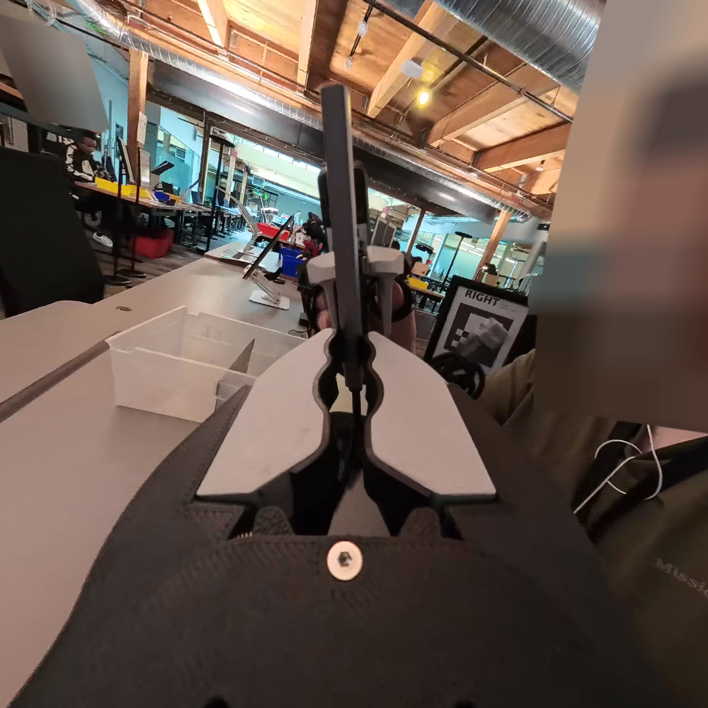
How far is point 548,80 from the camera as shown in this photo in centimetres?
307.3

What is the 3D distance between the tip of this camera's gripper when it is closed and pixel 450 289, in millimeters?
818

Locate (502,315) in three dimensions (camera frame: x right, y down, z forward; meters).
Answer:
(0.413, -0.107, 0.826)

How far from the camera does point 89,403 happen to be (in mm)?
409

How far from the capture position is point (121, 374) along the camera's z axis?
399 millimetres

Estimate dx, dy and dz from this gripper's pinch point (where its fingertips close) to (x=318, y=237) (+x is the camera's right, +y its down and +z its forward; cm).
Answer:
(-19.9, -63.8, 150.2)

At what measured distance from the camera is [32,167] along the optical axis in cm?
78.3

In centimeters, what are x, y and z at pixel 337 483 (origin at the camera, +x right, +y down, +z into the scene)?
(-2.2, 17.8, 40.8)

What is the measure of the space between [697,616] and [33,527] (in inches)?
20.92

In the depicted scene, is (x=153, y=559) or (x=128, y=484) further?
(x=128, y=484)

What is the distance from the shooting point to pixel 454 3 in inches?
75.64

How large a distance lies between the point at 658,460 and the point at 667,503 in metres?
0.037

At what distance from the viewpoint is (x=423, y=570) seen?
49 mm

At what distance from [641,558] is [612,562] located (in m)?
0.025

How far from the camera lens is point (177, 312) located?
54.7 cm

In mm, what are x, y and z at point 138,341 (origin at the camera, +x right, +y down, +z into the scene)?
(-322, -18, 443)

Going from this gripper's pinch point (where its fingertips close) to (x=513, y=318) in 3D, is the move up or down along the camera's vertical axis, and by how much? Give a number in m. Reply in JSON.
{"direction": "up", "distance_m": 0.089}

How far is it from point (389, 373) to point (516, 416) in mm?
385

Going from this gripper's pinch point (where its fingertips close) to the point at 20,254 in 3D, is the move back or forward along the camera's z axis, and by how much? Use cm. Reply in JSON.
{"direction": "forward", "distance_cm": 56.2}

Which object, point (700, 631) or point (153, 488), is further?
point (700, 631)

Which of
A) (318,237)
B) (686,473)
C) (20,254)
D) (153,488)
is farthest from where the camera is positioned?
(318,237)

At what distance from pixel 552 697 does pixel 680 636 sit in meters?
0.331

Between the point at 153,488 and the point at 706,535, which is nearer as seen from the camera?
the point at 153,488

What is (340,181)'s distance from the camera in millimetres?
103

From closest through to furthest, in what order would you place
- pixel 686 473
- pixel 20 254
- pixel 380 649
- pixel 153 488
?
1. pixel 380 649
2. pixel 153 488
3. pixel 686 473
4. pixel 20 254

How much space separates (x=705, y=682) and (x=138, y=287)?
1.308m

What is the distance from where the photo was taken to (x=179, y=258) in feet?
14.993
